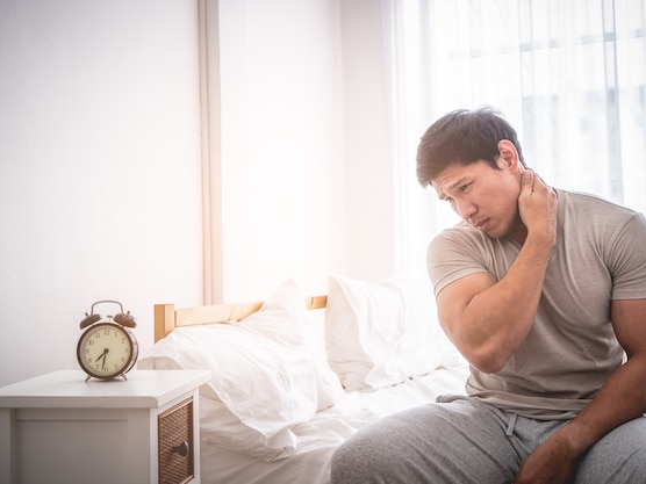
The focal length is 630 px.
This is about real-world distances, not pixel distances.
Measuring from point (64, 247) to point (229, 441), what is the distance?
658 millimetres

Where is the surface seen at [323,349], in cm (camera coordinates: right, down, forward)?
(0, 51, 296)

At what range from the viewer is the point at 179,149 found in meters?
2.19

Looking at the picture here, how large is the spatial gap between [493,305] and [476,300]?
4 cm

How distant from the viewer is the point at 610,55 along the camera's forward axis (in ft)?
10.9

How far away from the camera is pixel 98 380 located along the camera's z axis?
133 centimetres

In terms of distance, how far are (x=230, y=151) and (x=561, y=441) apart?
1643mm

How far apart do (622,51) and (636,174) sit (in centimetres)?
65

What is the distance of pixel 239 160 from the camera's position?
2.48 metres

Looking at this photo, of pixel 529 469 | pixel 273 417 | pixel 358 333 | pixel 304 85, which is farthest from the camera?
pixel 304 85

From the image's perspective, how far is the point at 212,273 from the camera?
2335mm

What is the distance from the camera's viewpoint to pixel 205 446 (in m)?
1.49

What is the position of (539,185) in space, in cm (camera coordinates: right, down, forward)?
(47, -12, 137)

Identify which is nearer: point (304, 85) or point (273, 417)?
point (273, 417)

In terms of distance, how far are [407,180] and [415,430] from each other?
101 inches

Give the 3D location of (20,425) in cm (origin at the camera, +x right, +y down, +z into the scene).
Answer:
(-57, 35, 119)

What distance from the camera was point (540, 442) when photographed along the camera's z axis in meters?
1.23

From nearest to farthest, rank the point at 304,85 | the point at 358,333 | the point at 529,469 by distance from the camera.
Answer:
the point at 529,469, the point at 358,333, the point at 304,85

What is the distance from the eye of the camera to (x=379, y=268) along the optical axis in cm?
373

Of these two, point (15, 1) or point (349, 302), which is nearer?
point (15, 1)

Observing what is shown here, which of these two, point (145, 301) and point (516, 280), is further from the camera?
point (145, 301)

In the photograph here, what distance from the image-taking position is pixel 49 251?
5.17 ft

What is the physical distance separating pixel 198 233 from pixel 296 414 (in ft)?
3.16
